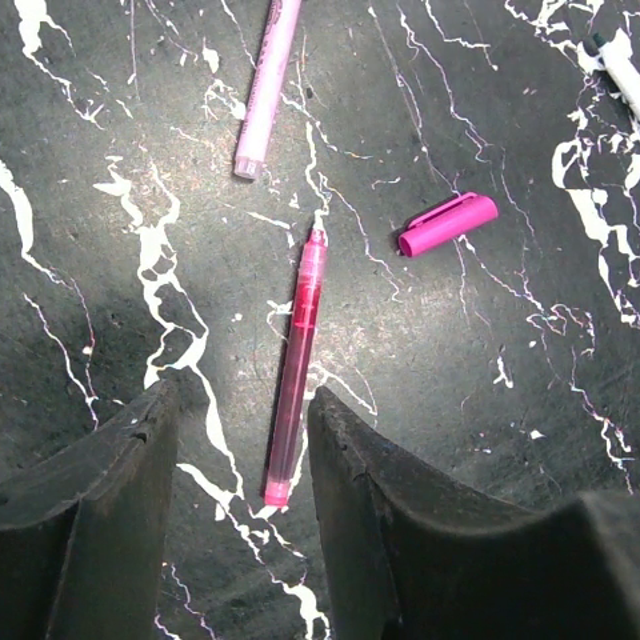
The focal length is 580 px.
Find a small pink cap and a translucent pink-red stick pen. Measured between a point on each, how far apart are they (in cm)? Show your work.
Small pink cap: at (466, 212), depth ≈ 23.8 cm
Translucent pink-red stick pen: at (308, 286), depth ≈ 23.2 cm
Gap across the image ≈ 7.3 cm
Depth gap = 23.8 − 23.2 = 0.6 cm
Straight-line distance = √(gap across the image² + depth gap²) = √(7.3² + 0.6²) = 7.3 cm
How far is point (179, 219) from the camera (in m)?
0.228
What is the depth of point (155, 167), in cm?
22.4
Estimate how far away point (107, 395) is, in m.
0.230
